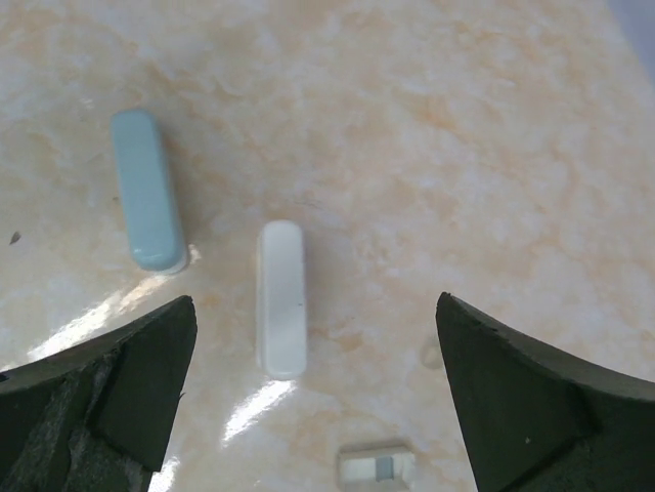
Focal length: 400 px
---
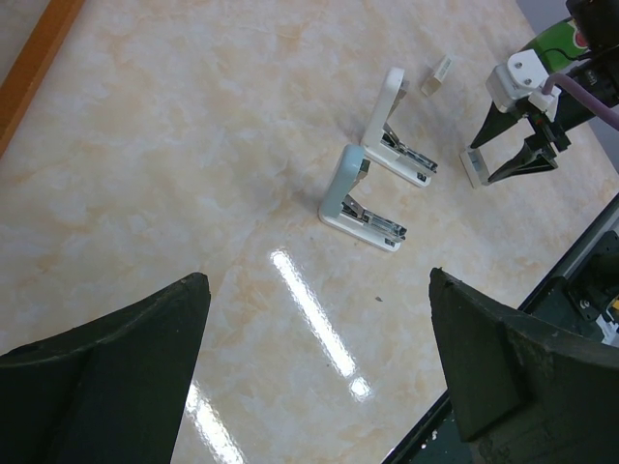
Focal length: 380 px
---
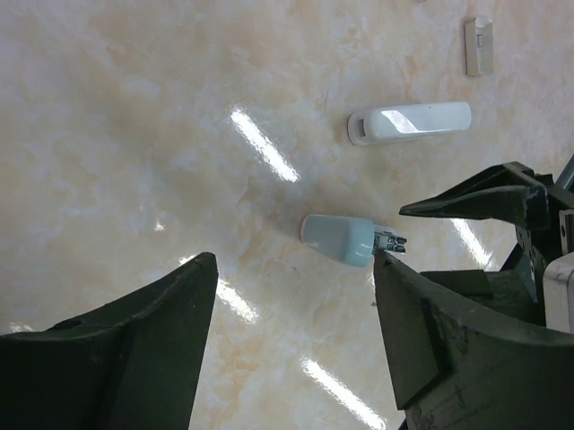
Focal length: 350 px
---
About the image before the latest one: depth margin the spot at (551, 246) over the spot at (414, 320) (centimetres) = 15
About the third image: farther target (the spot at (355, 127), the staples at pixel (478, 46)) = staples at pixel (478, 46)
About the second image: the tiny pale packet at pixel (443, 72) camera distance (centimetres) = 52
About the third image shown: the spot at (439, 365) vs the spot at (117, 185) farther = spot at (117, 185)
